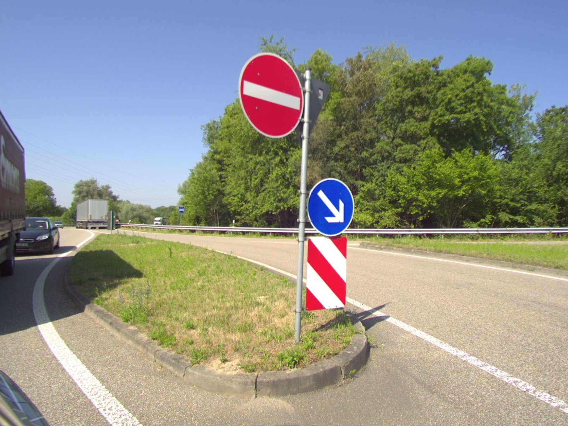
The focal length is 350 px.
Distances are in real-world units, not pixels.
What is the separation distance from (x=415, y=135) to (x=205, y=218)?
86.6ft

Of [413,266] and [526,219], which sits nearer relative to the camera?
[413,266]

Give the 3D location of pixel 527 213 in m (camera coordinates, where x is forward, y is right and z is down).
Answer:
(26.20, 18.22, 0.02)

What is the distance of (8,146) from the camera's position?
27.7ft

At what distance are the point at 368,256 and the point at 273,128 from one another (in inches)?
378

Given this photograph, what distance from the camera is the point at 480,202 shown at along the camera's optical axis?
2894cm

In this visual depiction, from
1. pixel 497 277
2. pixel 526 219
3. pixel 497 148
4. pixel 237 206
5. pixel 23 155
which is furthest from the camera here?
pixel 497 148

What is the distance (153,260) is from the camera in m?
10.8

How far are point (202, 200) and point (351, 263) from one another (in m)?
30.7

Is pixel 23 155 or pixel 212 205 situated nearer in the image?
pixel 23 155

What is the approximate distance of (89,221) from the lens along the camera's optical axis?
46378 mm

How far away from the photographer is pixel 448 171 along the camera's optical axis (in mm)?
25935

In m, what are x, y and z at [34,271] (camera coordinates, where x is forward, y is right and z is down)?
(10.01, -6.96, 1.57)

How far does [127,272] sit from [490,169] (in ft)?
86.5

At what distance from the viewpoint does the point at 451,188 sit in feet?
88.0

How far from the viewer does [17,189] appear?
9888mm

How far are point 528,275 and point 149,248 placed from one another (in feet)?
42.5

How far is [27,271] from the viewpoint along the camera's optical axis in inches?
390

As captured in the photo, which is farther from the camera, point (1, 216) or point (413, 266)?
point (413, 266)

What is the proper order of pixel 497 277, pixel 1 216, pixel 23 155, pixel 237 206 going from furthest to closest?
1. pixel 237 206
2. pixel 23 155
3. pixel 497 277
4. pixel 1 216

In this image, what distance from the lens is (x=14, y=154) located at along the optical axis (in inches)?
372

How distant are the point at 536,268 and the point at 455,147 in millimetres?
25613

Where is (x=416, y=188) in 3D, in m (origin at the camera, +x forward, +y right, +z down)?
(29.03, 10.95, -1.95)
